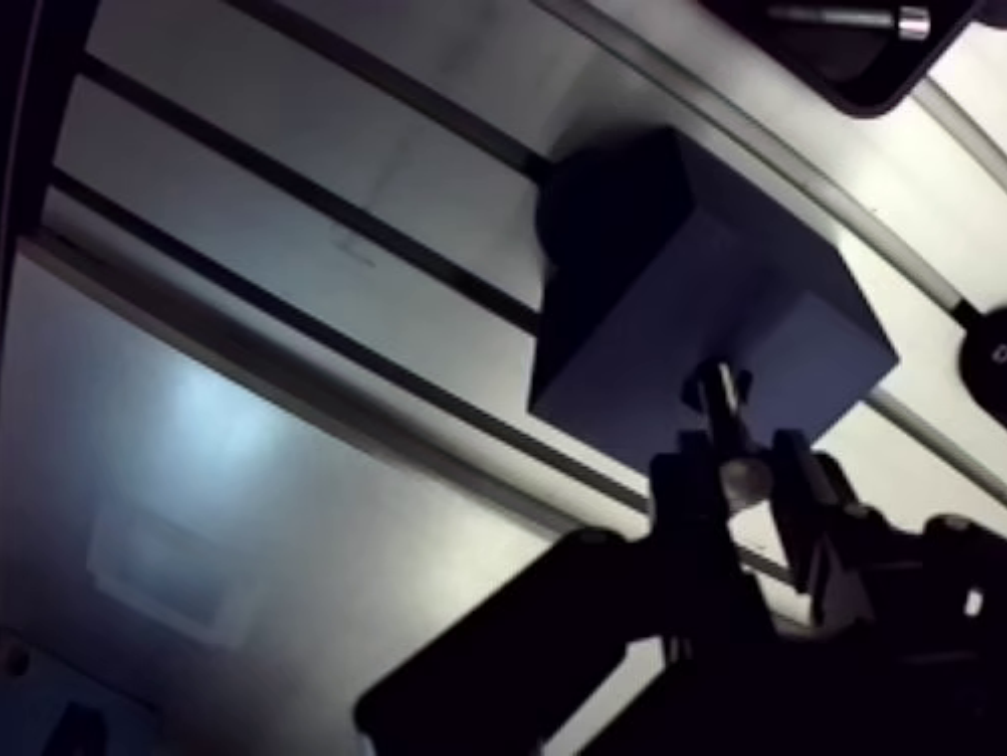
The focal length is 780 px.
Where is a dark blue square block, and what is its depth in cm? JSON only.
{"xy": [696, 280], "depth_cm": 18.8}
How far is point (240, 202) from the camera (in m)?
0.248
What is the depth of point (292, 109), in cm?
22.9
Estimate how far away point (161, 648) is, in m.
0.393
